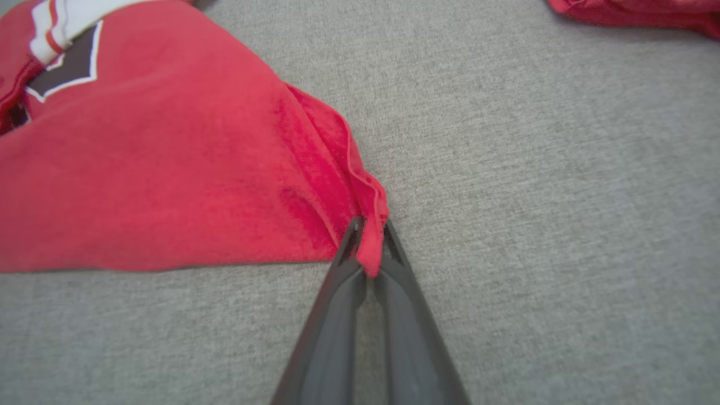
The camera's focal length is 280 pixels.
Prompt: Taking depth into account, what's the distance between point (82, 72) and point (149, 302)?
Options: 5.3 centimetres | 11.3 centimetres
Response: 11.3 centimetres

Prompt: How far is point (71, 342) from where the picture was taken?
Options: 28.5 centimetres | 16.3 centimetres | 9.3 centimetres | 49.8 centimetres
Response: 9.3 centimetres

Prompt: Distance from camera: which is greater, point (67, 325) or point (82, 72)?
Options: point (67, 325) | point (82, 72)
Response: point (82, 72)

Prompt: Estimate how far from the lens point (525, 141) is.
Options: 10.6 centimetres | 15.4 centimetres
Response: 10.6 centimetres

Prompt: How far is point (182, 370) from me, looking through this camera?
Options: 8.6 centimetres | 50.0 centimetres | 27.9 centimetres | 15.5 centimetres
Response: 8.6 centimetres

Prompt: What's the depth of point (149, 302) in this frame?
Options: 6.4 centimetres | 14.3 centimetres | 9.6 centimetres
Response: 9.6 centimetres

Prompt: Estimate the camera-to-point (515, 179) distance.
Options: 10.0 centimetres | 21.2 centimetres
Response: 10.0 centimetres

